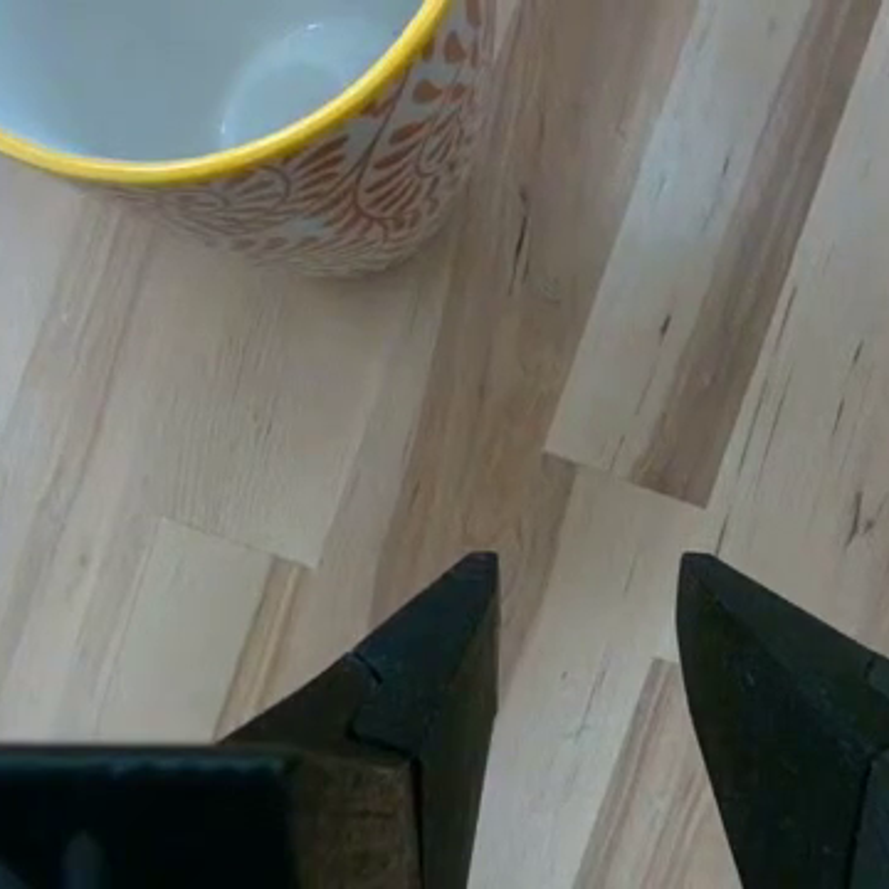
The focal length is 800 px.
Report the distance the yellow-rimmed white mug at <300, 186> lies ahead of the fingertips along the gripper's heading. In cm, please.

It's 2.1 centimeters.

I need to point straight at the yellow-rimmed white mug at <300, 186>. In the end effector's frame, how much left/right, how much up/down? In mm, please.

Move the gripper 42 millimeters to the left and 52 millimeters up.

